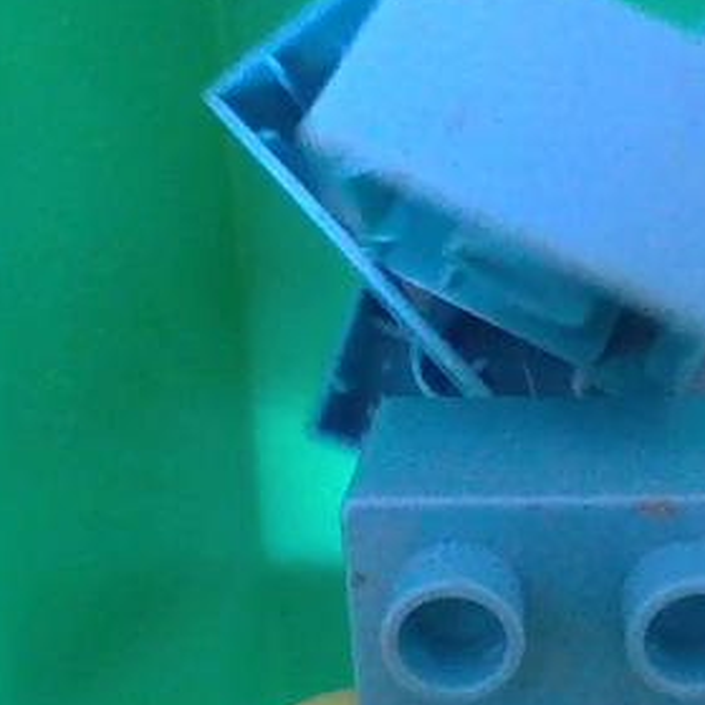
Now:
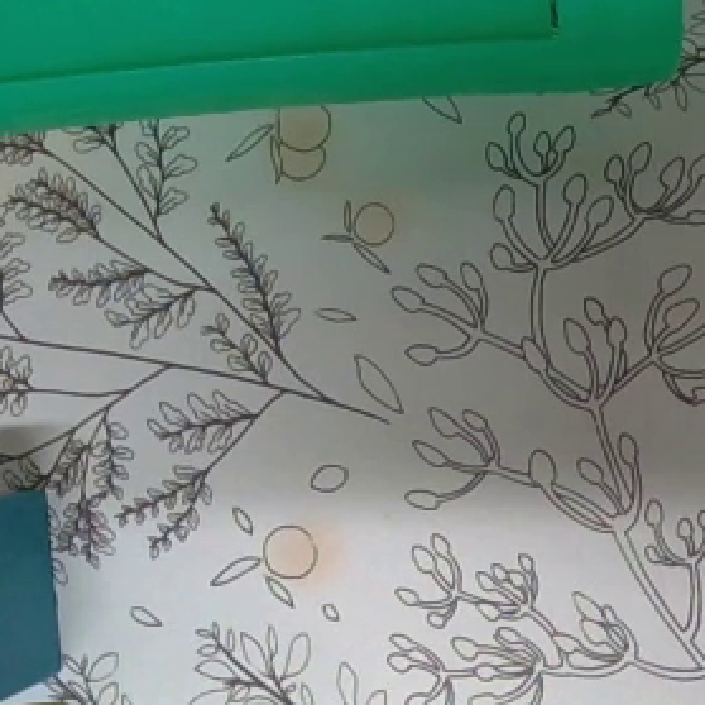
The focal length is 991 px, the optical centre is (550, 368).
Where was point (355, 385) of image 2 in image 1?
out of view
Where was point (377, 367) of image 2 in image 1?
out of view
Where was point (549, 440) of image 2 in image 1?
out of view
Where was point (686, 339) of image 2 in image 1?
out of view
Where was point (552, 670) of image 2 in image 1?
out of view
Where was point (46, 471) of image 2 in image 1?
out of view
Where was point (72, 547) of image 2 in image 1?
out of view
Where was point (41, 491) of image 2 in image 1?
out of view
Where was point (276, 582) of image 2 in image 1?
out of view
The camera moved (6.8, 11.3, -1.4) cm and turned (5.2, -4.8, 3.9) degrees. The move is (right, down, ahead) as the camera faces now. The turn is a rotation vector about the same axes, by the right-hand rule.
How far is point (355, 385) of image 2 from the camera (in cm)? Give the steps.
Same point in image 1: out of view, so can't triangulate
Depth ≈ 15.9 cm
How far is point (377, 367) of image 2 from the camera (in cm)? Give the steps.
Same point in image 1: out of view, so can't triangulate
Depth ≈ 15.9 cm
